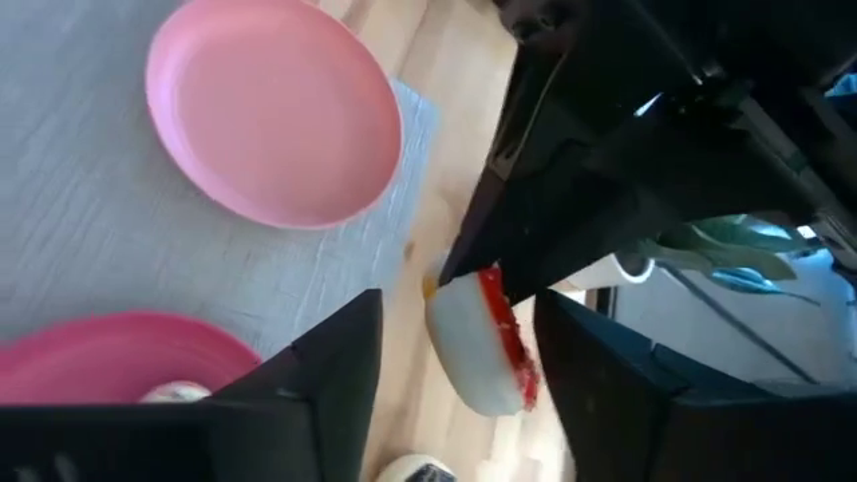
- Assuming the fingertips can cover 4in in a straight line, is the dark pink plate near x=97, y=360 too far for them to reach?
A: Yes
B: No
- A
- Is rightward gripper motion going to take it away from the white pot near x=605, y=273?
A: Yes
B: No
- B
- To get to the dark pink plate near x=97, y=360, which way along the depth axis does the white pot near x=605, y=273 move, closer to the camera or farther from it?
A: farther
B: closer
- B
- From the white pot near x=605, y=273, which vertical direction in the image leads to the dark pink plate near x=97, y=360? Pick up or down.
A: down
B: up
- A
